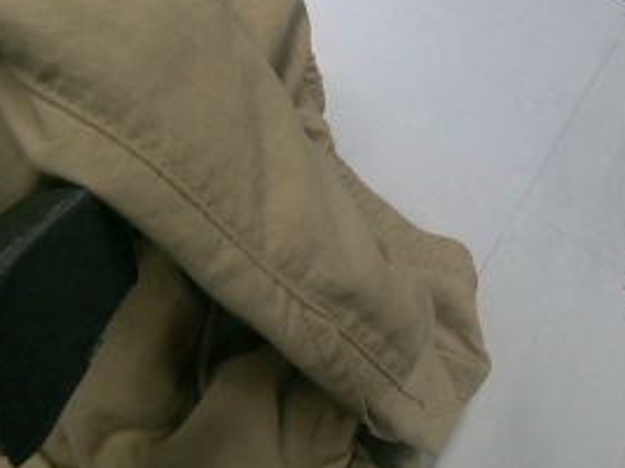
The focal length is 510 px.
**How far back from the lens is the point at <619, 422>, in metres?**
0.22 metres.

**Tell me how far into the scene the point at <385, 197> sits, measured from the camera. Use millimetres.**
257 millimetres, roughly.

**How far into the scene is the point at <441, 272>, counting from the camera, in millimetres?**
189 millimetres, roughly.

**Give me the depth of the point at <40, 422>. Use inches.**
3 inches or so.

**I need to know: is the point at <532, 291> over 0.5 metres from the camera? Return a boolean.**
False

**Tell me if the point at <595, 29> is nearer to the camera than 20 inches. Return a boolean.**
True

